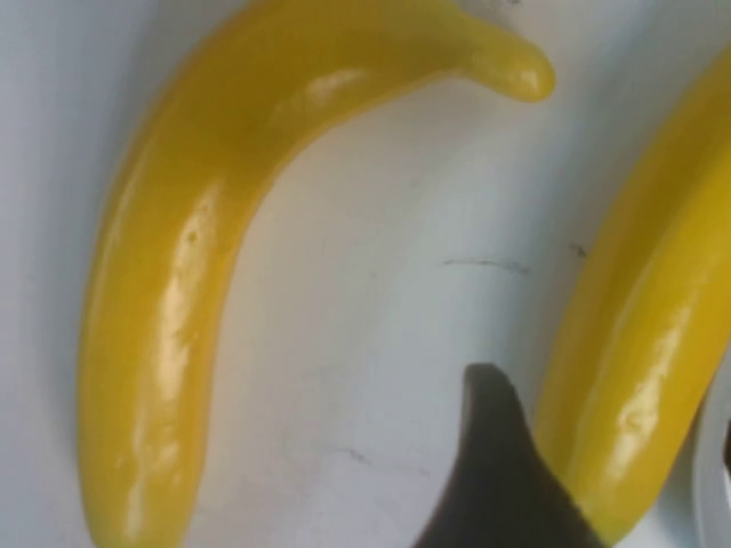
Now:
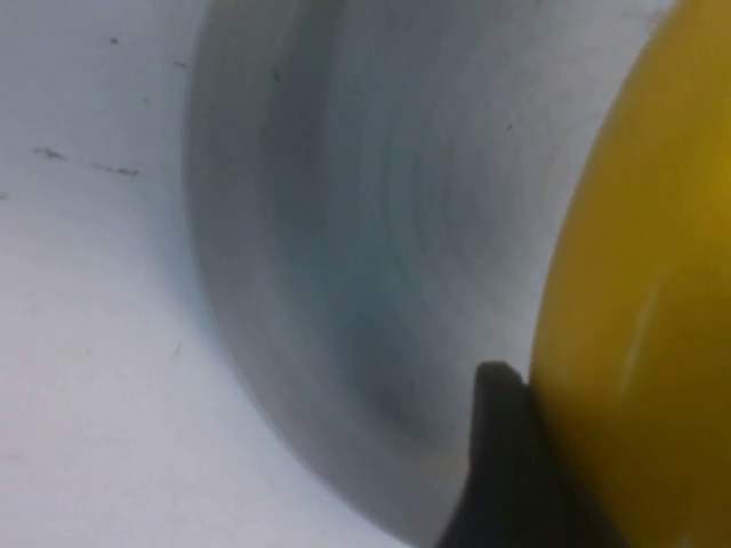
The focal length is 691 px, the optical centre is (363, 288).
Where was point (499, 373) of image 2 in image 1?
on the gripper
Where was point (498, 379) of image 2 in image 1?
on the gripper
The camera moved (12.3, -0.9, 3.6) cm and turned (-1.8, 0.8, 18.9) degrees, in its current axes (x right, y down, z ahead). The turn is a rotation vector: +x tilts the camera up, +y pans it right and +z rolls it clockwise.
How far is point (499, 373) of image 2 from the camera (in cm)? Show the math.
In image 1: it moves with the camera, so can't triangulate
Estimated depth ≈ 11.5 cm
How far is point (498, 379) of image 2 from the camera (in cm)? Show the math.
In image 1: it moves with the camera, so can't triangulate
Estimated depth ≈ 11.2 cm
